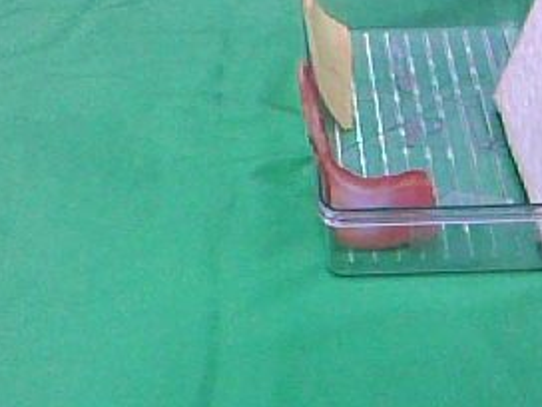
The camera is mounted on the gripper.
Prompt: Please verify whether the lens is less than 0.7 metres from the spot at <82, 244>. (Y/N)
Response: Y

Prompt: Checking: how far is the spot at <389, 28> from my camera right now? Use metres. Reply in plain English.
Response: 0.559 metres, roughly.

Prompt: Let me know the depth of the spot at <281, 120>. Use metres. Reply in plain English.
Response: It's 0.512 metres away.

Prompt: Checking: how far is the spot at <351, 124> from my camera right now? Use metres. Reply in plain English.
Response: That's 0.507 metres.

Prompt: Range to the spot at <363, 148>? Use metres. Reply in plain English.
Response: 0.497 metres from the camera.

